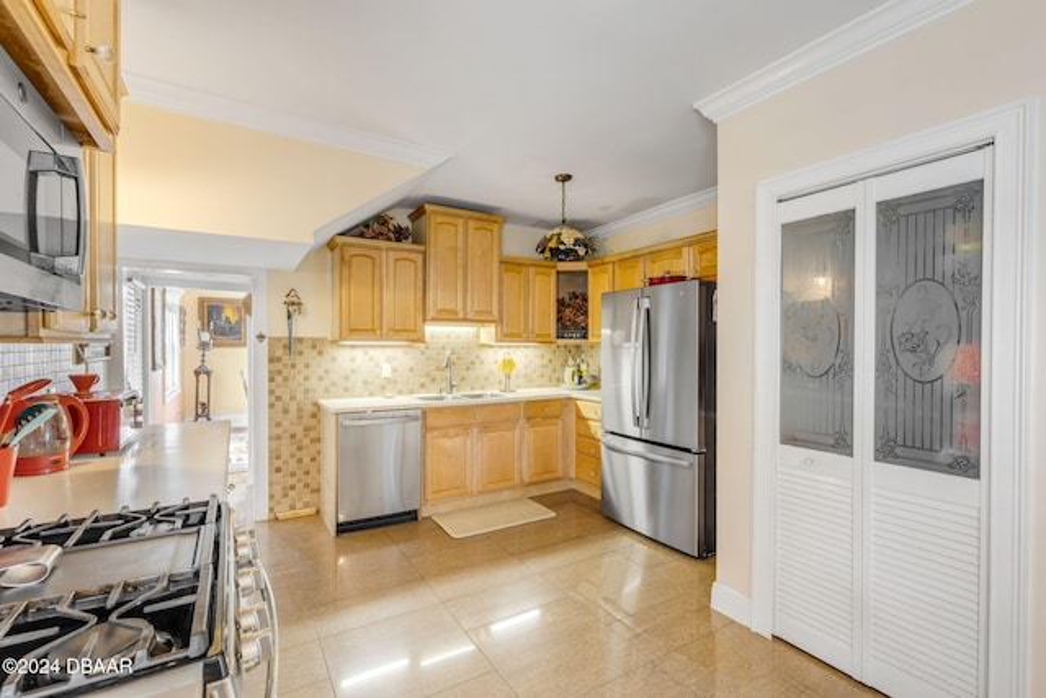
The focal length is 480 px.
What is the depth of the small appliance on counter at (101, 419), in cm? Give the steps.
Edge pixels: (94, 372), (94, 455)
True size ≈ 34.5 cm
Size in the image = 455 - 372 = 83 px
Distance = focal length × true size / size in the image = 480 × 34.5 / 83 = 199.5 cm
